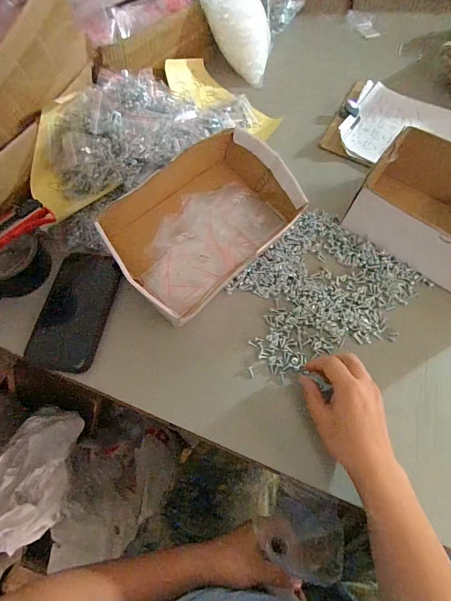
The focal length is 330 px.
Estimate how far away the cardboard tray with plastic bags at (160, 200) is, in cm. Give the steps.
Edges: (130, 284), (273, 149)
Physical size ≈ 26.9 cm
Size in the image = √((273 − 130)² + (284 − 149)²) = 197 px
Depth = focal length × physical size ÷ size in the image = 330 × 26.9 ÷ 197 = 45.1 cm
